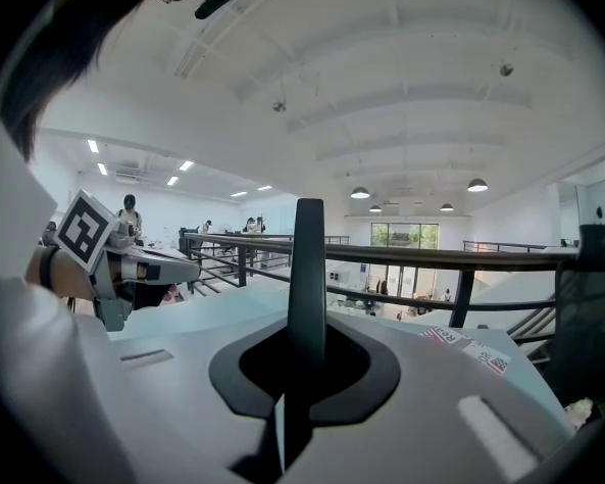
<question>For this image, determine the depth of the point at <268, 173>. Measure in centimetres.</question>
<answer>About 354.0 centimetres.</answer>
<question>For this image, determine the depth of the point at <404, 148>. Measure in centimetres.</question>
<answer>About 326.5 centimetres.</answer>
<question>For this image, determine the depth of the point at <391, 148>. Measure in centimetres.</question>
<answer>About 337.2 centimetres.</answer>
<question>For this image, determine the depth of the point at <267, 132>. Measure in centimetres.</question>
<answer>About 296.9 centimetres.</answer>
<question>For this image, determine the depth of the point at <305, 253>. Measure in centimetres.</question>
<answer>About 9.5 centimetres.</answer>
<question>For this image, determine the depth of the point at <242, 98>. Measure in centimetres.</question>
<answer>About 221.2 centimetres.</answer>
